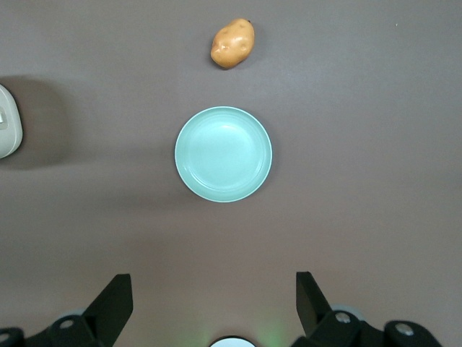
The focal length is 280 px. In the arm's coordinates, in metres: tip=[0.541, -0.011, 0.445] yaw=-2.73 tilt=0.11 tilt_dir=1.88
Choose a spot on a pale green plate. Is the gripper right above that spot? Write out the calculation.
Pale green plate: pixel (223, 153)
Where the gripper would land: (232, 150)
Error right in the picture ≈ -0.018 m
Error up in the picture ≈ -0.005 m
Picture right, in the arm's axes = (cos(yaw), sin(yaw)) = (cos(-2.73), sin(-2.73)) = (-0.916, -0.400)
Picture up, in the arm's axes = (-sin(yaw), cos(yaw)) = (0.400, -0.916)
Move = error right * picture right + error up * picture up = -0.018 * (-0.916, -0.400) + (-0.005) * (0.400, -0.916) = (0.014, 0.012) m
Goal = tip + move = (0.541, -0.011) + (0.014, 0.012) = (0.555, 0.001) m
Distance to move = sqrt(0.014^2 + 0.012^2) = 0.018 m
Lined up (within 0.02 m)? 0.018 < 0.02, so yes
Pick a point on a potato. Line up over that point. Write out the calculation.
Potato: pixel (232, 44)
Where the gripper would land: (232, 150)
Error right in the picture ≈ 0.007 m
Error up in the picture ≈ 0.196 m
Picture right, in the arm's axes = (cos(yaw), sin(yaw)) = (cos(-2.73), sin(-2.73)) = (-0.916, -0.400)
Picture up, in the arm's axes = (-sin(yaw), cos(yaw)) = (0.400, -0.916)
Move = error right * picture right + error up * picture up = 0.007 * (-0.916, -0.400) + 0.196 * (0.400, -0.916) = (0.072, -0.182) m
Goal = tip + move = (0.541, -0.011) + (0.072, -0.182) = (0.613, -0.193) m
Distance to move = sqrt(0.072^2 + (-0.182)^2) = 0.196 m
Lined up to begin with (within 0.02 m)? 0.196 >= 0.02, so no
